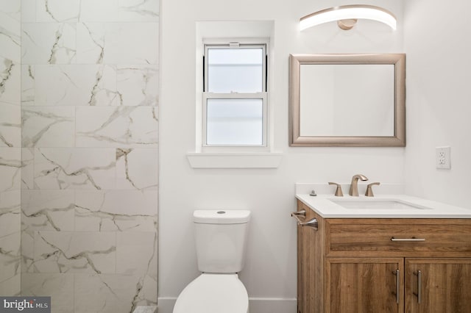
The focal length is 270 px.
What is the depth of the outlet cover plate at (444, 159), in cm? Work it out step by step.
Endpoints: (443, 146), (443, 169)
Real size ≈ 11.3 cm
Size in the image = 169 - 146 = 23 px
Depth = focal length · real size / size in the image = 270 · 11.3 / 23 = 132.7 cm
